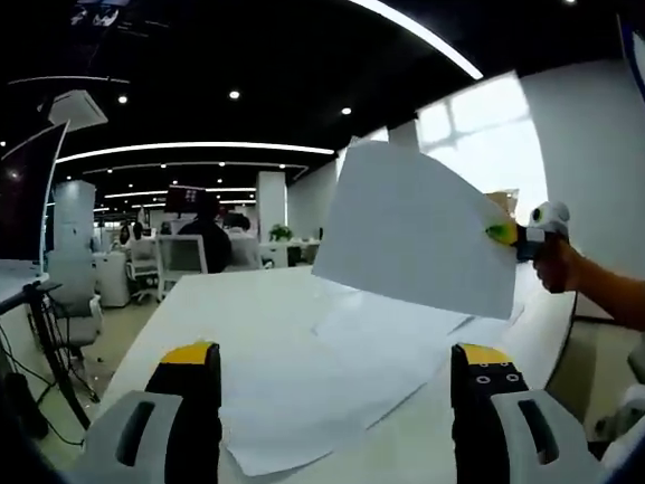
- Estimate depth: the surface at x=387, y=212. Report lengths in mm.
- Around 297 millimetres.
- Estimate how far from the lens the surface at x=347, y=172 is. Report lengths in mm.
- 315 millimetres.
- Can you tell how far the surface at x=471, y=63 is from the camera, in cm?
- Estimated at 143.7 centimetres.
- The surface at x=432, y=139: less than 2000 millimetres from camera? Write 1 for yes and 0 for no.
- 0
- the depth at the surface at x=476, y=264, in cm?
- Roughly 27.5 centimetres.
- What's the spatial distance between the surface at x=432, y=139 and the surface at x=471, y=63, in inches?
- Roughly 54.6 inches.
